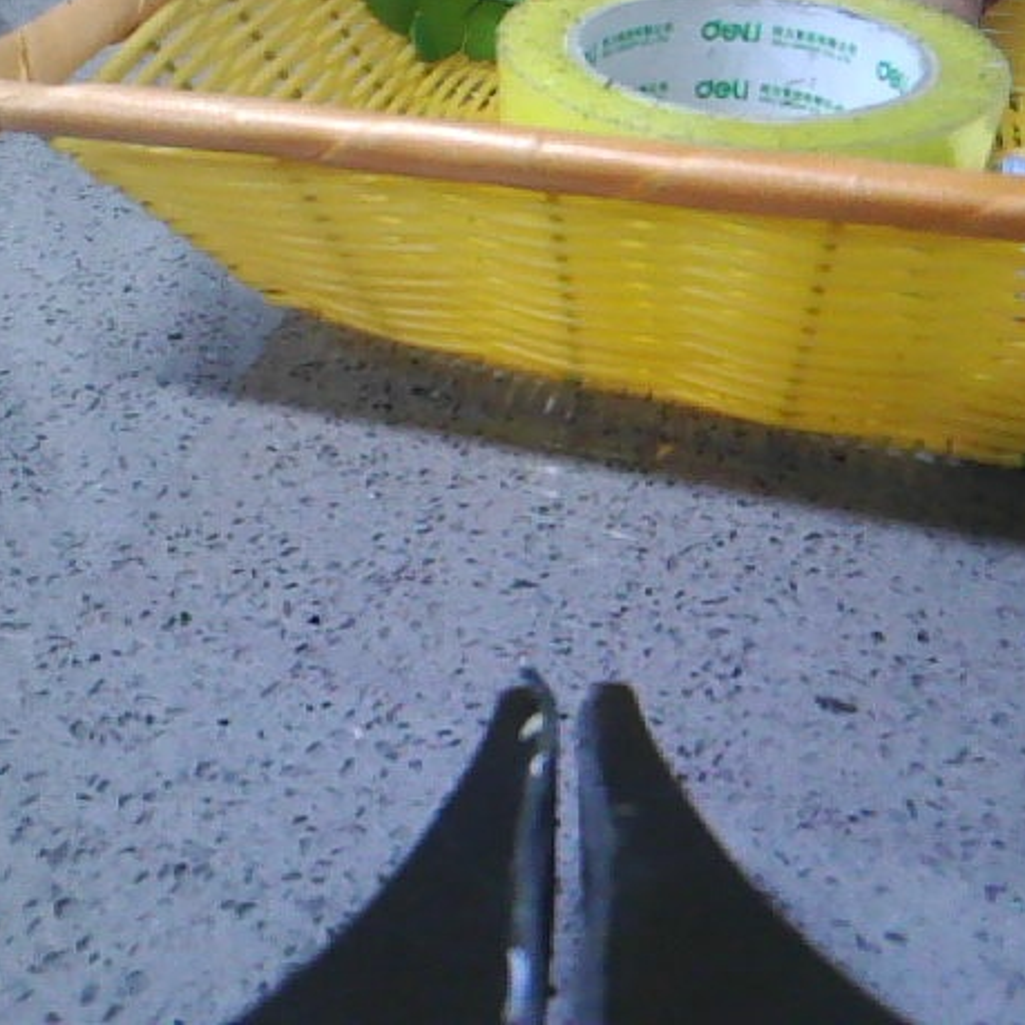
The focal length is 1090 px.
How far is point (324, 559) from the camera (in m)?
0.198
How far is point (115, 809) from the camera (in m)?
0.157
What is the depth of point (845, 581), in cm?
19.7
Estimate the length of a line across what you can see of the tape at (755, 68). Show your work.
Physical size ≈ 11.0 cm
Edges: (499, 37), (1011, 80)
Apparent size = √((1011 − 499)² + (80 − 37)²) = 514 px
